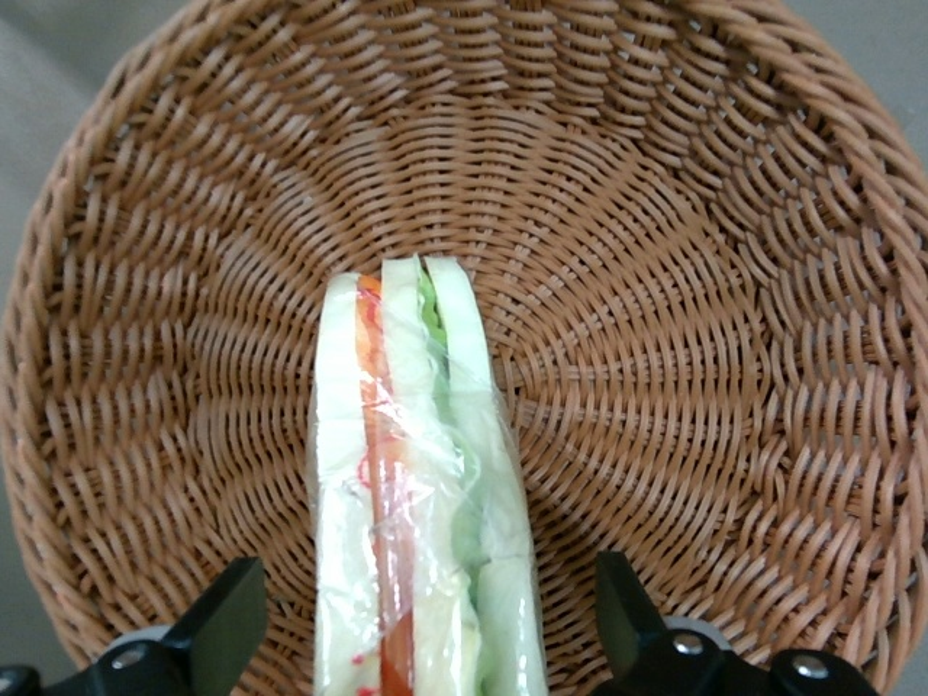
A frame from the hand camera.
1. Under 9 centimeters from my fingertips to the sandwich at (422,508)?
Yes
